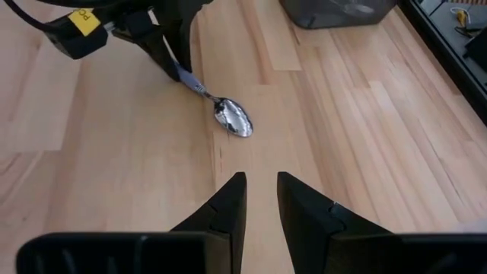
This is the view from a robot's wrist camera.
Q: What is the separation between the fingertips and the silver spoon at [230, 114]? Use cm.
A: Right now, the silver spoon is 16.8 cm from the gripper tips.
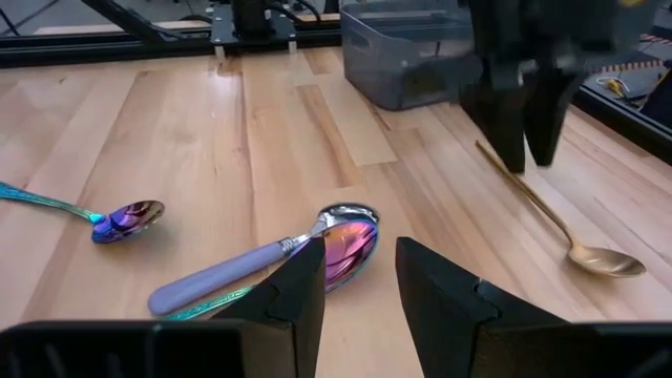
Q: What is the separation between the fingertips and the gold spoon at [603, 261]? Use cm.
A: Right now, the gold spoon at [603, 261] is 21.8 cm from the gripper tips.
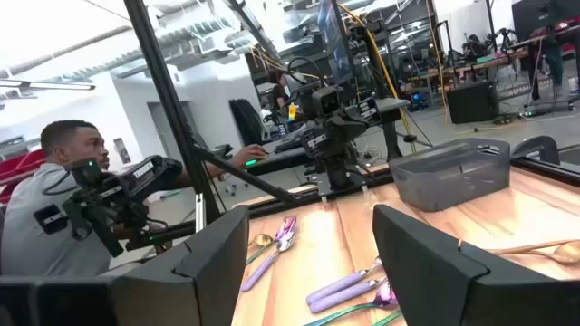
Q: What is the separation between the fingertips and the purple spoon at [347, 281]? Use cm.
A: Right now, the purple spoon at [347, 281] is 34.7 cm from the gripper tips.
